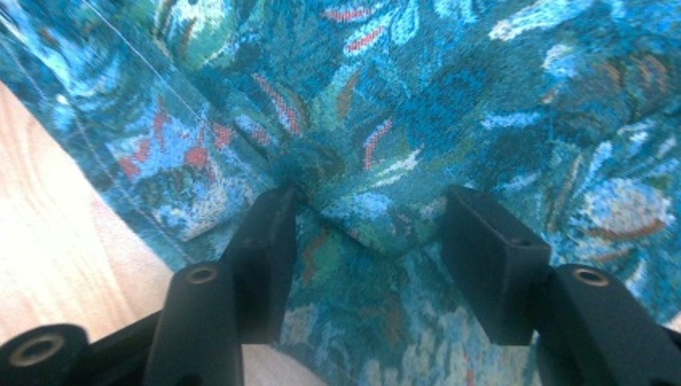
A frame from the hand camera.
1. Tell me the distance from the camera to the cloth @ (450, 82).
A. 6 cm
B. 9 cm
B. 9 cm
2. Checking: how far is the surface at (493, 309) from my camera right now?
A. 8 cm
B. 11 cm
A. 8 cm
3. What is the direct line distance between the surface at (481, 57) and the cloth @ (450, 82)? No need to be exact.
1 cm
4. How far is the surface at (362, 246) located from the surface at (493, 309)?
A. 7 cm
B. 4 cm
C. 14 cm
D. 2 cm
B. 4 cm
